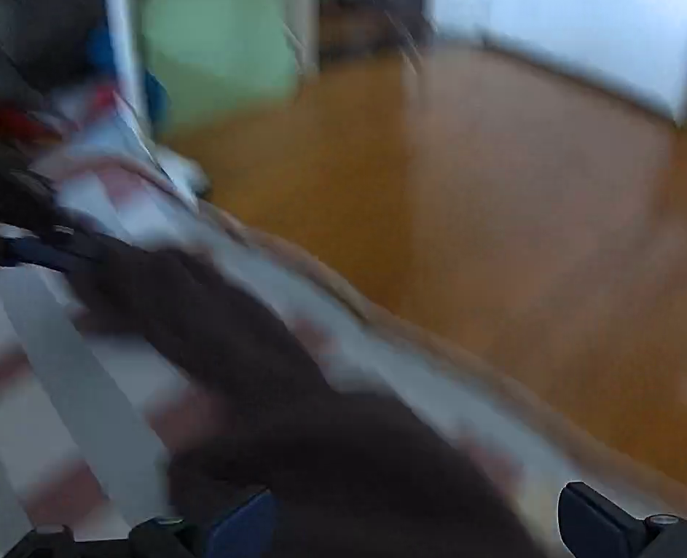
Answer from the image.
Which is further into the scene, the surface at column 624, row 397 or the surface at column 473, row 529? Reply in plain English.
It's the surface at column 624, row 397.
Tell which is farther away: the surface at column 170, row 548 or the surface at column 331, row 186. Reply in plain English.
The surface at column 331, row 186 is deeper.
How far do you reckon the surface at column 170, row 548 is from the surface at column 9, row 183? Reply in plain English.
I'd say 32.4 centimeters.
Which is nearer to us in this shot, the surface at column 9, row 183 or the surface at column 301, row 371? Reply in plain English.
The surface at column 9, row 183 is nearer.
